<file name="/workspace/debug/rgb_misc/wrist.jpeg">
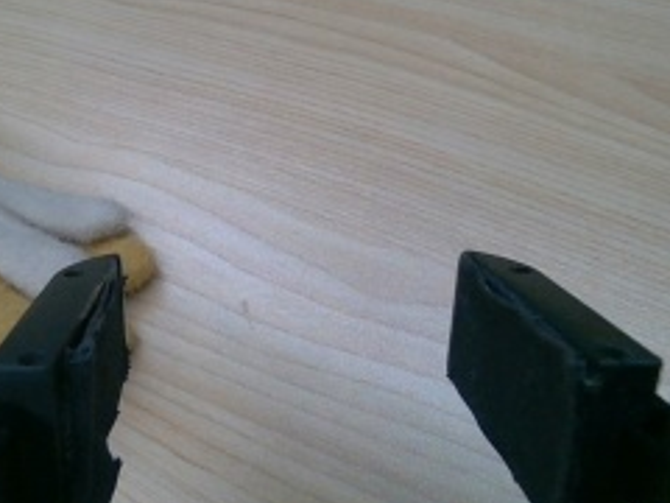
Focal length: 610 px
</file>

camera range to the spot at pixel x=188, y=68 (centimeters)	24.3
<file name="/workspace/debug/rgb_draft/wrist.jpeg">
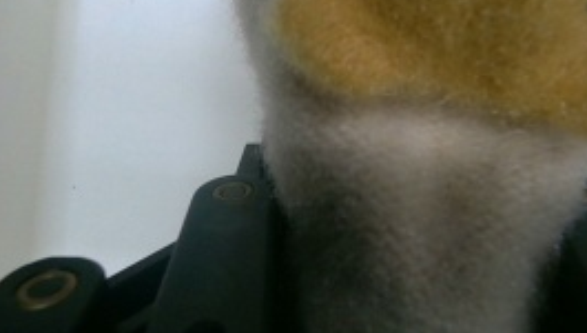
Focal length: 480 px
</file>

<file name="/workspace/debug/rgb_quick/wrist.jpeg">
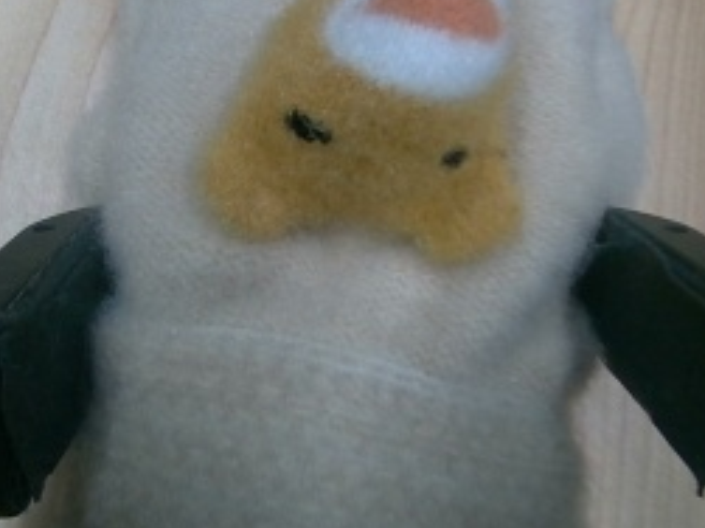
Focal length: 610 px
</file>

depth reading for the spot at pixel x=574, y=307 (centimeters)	10.0
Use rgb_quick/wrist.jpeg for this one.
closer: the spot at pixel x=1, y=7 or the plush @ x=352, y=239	plush @ x=352, y=239
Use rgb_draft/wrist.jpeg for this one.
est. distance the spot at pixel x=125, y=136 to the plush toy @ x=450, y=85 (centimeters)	13.8
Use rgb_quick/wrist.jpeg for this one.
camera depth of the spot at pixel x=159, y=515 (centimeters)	7.3
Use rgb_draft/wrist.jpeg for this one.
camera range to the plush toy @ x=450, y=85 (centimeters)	6.0
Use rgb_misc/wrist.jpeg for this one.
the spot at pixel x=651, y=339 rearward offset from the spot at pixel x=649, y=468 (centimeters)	10.9
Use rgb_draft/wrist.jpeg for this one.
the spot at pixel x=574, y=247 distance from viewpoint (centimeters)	6.4
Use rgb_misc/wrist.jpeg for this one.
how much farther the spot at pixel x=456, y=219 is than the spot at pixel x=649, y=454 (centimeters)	12.9
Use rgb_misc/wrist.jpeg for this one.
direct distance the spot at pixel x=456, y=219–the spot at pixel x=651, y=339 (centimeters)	6.3
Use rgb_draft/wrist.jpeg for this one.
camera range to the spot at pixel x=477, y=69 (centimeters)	5.8
